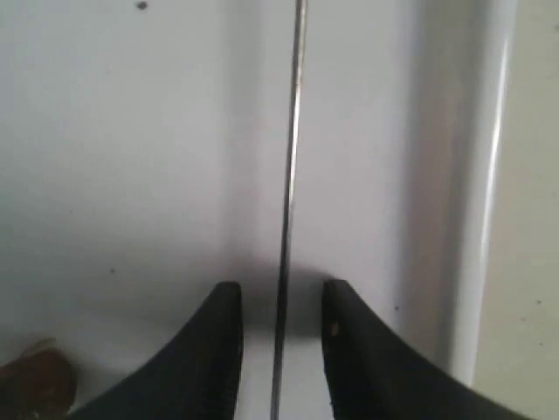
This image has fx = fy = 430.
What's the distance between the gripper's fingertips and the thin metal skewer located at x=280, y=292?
about 6 mm
